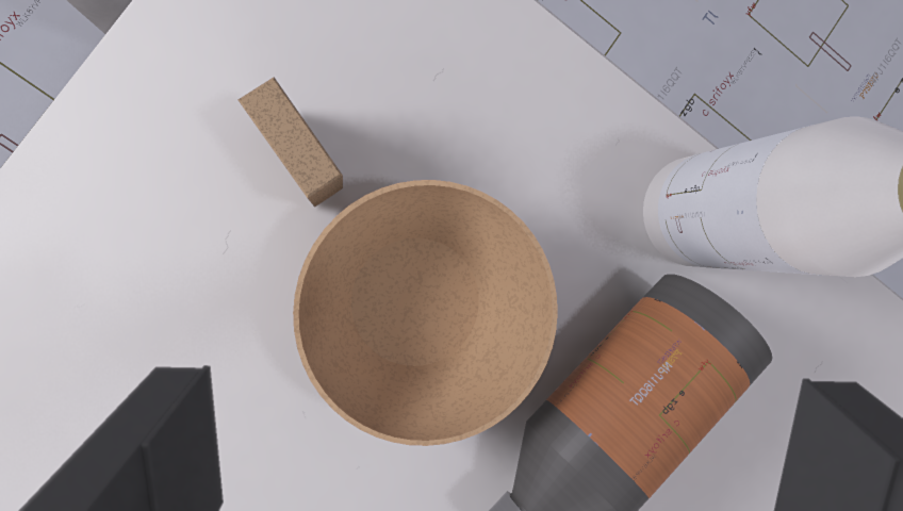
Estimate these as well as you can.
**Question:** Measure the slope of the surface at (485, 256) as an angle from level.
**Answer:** 58°.

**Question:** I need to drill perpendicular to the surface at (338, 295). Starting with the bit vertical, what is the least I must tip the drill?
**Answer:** 57°.

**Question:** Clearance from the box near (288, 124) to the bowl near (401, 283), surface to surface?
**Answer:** 1.0 centimetres.

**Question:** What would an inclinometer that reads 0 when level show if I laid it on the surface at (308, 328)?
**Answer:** 75°.

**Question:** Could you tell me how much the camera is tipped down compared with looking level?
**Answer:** 80°.

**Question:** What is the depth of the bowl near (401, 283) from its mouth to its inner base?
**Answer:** 4.7 centimetres.

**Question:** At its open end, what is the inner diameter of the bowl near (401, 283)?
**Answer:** 9.9 centimetres.

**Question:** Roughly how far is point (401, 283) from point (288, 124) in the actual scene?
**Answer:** 9.5 centimetres.

